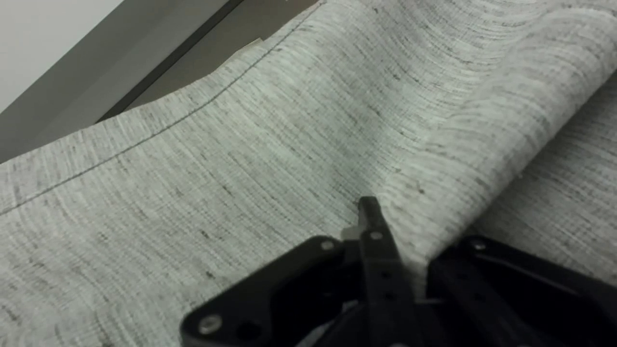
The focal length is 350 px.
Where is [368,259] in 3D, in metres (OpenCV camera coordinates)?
(0.017, 0.025, 0.105)

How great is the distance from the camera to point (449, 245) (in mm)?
109

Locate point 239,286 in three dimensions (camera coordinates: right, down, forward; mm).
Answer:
(-20, 31, 99)

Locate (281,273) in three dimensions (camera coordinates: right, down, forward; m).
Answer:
(-0.008, 0.029, 0.105)

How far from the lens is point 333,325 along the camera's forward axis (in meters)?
0.090

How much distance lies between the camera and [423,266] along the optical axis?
0.107 m

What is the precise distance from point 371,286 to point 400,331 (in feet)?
0.061

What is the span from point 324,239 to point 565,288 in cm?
7.0

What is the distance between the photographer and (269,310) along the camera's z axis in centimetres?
9.2

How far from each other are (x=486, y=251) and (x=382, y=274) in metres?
0.041

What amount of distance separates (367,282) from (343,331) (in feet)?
0.048

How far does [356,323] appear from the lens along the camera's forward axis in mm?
88

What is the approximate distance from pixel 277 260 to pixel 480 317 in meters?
0.059

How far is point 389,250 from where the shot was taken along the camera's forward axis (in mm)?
109

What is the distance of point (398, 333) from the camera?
0.244 ft

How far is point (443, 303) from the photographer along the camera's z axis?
9.4 centimetres

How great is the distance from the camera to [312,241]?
121mm
